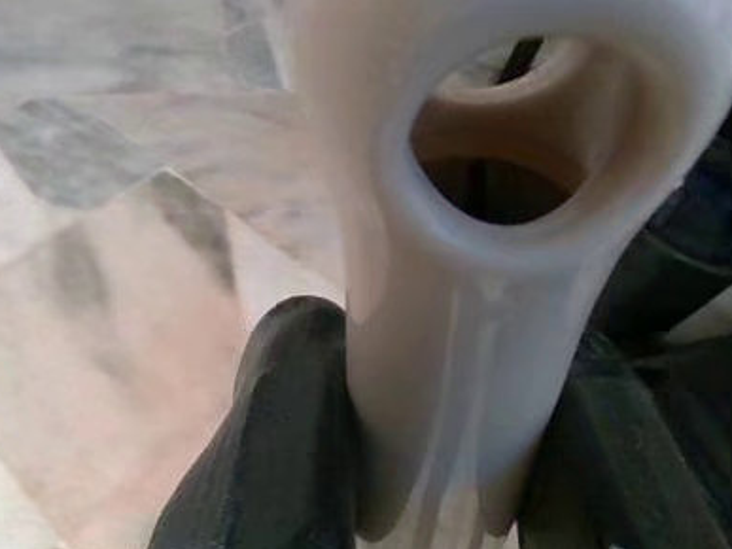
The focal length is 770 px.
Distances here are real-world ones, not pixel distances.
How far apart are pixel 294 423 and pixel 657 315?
99.1 centimetres

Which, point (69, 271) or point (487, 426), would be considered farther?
point (69, 271)

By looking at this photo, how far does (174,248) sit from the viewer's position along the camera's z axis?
1022mm

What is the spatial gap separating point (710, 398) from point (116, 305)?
697 mm

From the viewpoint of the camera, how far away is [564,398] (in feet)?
0.246

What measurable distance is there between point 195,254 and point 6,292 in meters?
0.234

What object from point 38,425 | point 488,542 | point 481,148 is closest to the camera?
point 481,148

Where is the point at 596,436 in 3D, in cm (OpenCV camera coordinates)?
(2.1, 1.5, 6.8)

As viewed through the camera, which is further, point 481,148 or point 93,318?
point 93,318

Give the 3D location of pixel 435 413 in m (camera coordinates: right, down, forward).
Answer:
(0.006, 0.013, 0.069)

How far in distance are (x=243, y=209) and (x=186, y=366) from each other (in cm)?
26.9

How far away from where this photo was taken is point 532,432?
7.3cm

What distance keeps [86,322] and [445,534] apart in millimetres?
904

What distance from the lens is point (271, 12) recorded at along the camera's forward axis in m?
1.387

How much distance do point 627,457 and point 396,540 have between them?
1.36 inches

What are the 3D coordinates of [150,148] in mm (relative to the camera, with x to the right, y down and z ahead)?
(-310, -181, 1114)

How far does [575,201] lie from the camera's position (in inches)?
2.37

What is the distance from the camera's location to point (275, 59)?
4.317 ft

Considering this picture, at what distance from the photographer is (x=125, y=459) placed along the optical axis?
840mm

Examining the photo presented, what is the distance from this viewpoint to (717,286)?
927mm

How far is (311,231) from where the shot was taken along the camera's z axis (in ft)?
3.633

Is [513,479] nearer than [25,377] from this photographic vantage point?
Yes

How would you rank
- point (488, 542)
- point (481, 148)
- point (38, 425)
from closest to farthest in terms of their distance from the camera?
point (481, 148) < point (488, 542) < point (38, 425)
